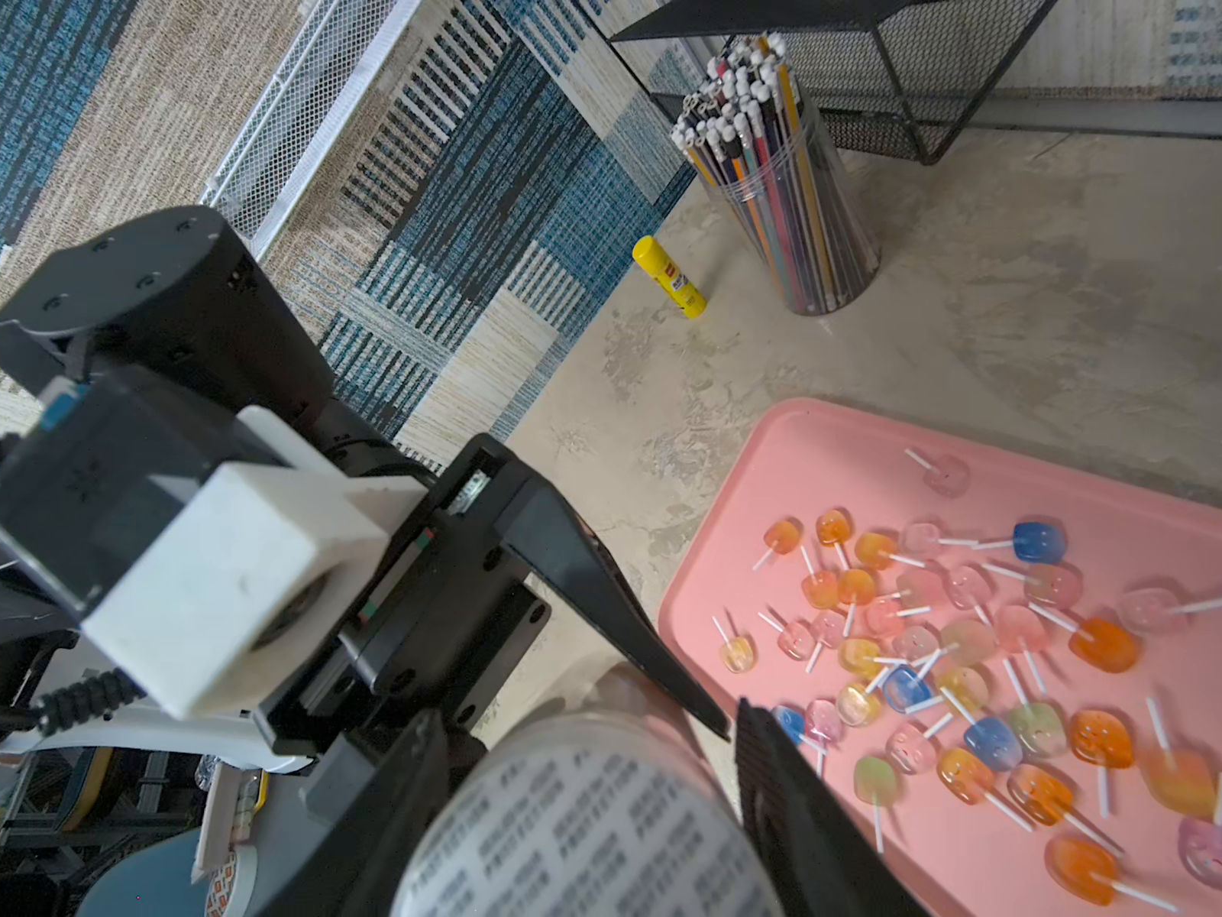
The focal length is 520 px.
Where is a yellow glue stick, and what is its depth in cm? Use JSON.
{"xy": [648, 253], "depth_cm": 49.4}
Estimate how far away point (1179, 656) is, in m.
0.23
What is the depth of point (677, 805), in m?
0.07
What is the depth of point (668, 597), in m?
0.43
